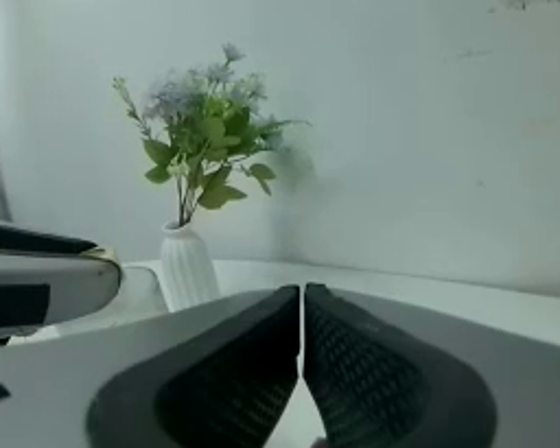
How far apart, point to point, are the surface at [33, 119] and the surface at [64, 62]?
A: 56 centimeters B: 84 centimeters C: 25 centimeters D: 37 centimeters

A

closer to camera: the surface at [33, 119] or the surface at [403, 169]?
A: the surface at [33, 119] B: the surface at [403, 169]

B

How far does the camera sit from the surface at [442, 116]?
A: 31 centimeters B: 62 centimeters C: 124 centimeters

A

